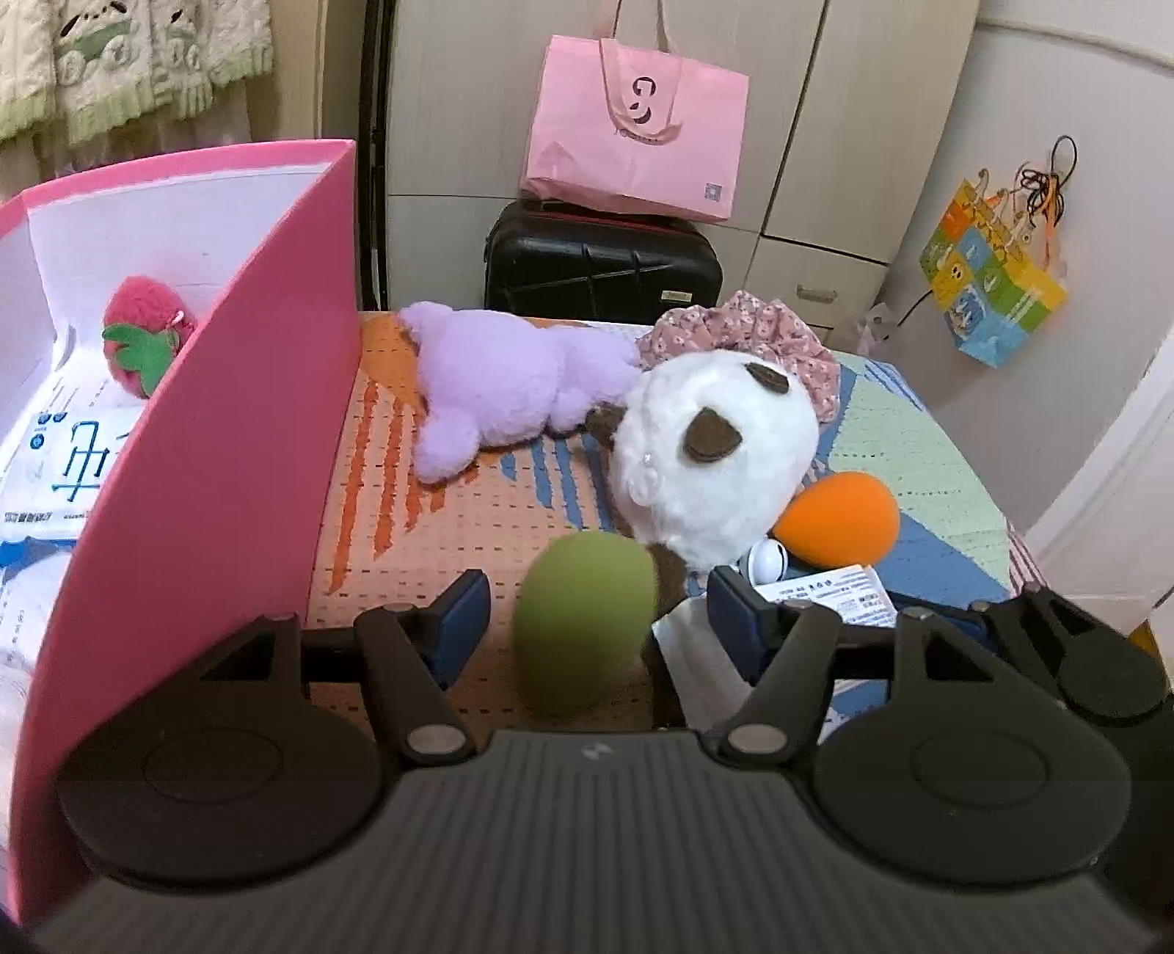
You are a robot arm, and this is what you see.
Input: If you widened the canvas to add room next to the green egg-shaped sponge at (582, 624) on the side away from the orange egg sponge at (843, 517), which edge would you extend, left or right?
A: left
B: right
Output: A
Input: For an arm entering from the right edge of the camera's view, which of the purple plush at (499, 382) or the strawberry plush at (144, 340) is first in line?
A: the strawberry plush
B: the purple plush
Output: B
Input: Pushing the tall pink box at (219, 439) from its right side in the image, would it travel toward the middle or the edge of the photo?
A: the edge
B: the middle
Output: A
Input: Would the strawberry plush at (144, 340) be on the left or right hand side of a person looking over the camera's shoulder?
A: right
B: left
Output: B
